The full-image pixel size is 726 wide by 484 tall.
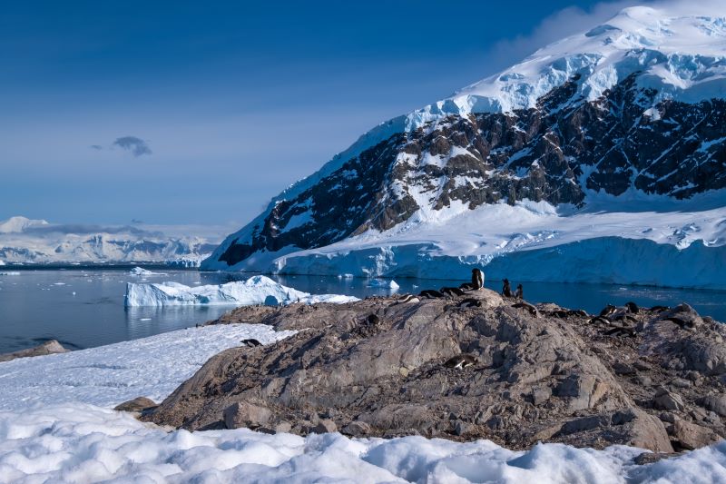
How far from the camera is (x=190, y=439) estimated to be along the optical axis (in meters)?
5.64

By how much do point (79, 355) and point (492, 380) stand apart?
12937mm

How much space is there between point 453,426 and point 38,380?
427 inches

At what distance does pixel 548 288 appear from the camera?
2201 inches

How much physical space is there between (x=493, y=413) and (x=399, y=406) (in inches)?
42.1

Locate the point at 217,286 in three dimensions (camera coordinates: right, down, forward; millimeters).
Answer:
(-9491, 2897, 44188)

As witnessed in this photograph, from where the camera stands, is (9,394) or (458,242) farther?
(458,242)

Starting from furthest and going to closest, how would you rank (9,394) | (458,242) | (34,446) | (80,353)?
(458,242), (80,353), (9,394), (34,446)

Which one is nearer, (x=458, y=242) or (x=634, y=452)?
(x=634, y=452)

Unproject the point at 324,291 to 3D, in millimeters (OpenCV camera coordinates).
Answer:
(-3000, 3883, 52750)

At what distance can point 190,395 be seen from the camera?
10.0 meters

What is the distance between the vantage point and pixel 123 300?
4609 centimetres

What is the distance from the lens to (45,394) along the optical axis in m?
13.1

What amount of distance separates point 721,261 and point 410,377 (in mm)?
50986

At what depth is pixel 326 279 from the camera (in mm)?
74312

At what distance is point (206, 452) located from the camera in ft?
17.1

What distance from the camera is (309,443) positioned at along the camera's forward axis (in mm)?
5809

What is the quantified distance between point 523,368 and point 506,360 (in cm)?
49

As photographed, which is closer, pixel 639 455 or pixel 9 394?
pixel 639 455

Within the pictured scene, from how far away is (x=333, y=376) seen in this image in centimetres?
884

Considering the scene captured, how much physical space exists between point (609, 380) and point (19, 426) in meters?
6.26

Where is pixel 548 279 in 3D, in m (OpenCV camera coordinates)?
(17.27, 3.46, 63.09)

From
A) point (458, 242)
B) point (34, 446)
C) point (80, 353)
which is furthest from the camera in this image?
point (458, 242)
